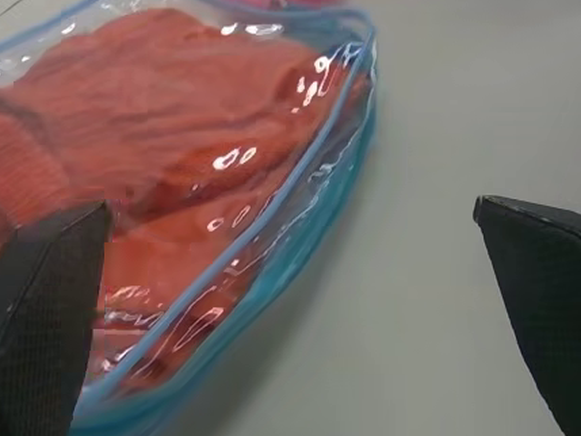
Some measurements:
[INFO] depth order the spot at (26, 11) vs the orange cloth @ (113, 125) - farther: The spot at (26, 11)
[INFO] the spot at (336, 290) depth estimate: 20 centimetres
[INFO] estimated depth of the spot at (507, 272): 10 centimetres
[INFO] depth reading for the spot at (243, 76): 25 centimetres
